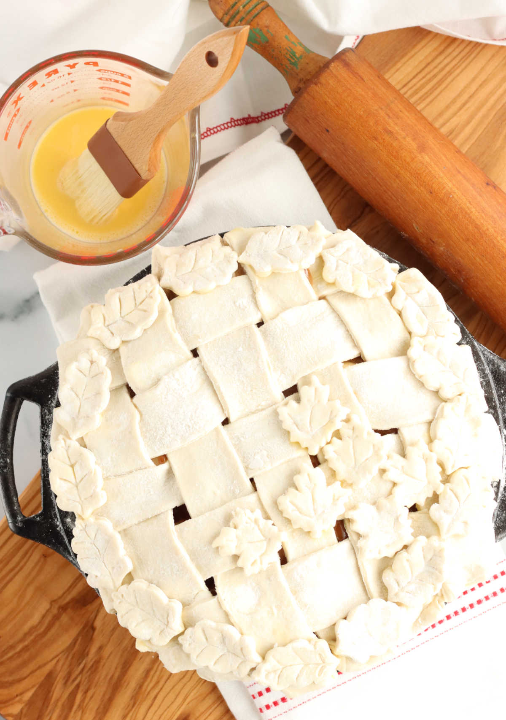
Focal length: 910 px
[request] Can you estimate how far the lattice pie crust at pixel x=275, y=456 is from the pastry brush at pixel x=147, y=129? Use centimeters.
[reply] 20.2 cm
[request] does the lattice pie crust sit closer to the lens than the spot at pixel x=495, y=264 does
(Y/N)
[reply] Y
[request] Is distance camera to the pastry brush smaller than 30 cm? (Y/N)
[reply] N
